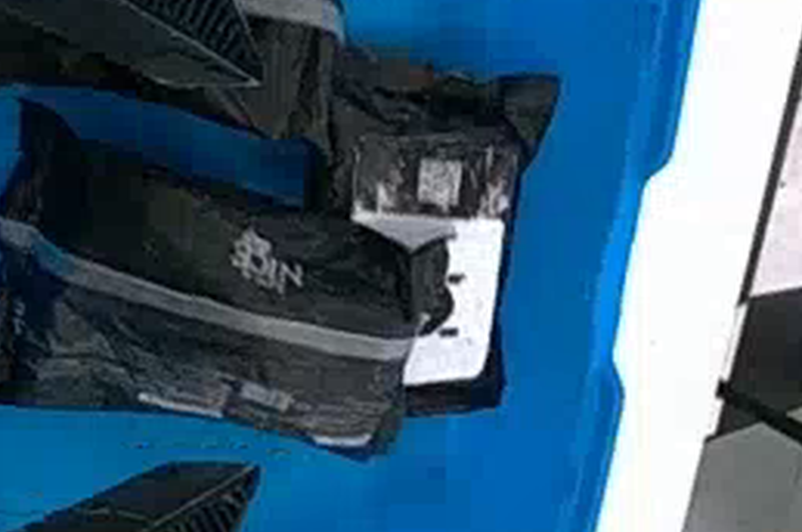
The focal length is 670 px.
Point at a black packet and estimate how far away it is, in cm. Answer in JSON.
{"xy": [193, 298], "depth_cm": 18.7}
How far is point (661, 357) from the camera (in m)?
0.39
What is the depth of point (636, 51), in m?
0.22
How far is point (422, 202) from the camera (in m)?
0.22
